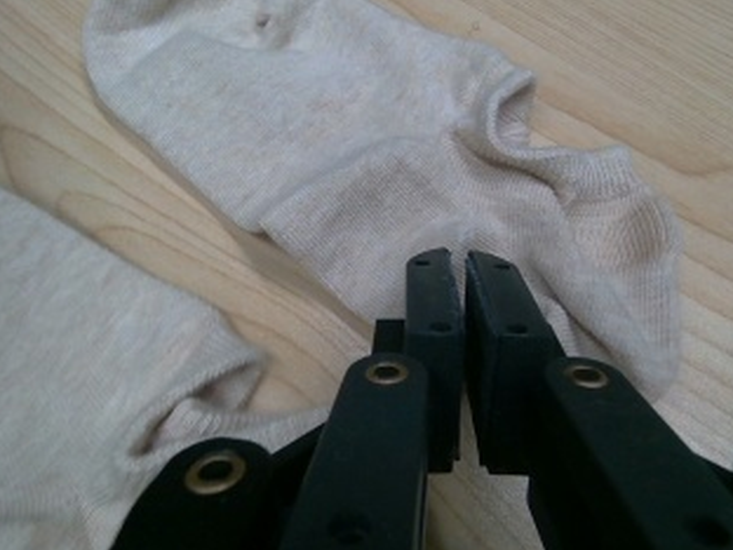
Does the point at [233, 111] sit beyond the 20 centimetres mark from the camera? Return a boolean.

false

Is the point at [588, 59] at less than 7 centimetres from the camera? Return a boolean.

false

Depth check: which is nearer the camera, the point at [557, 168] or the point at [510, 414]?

The point at [510, 414] is nearer.

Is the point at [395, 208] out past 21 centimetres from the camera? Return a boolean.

false

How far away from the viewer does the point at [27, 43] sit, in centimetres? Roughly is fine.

Maybe 16 centimetres.

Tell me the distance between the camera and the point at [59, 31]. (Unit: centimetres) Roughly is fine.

Roughly 16 centimetres from the viewpoint.

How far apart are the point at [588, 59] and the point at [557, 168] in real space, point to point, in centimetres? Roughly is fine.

That's roughly 7 centimetres.

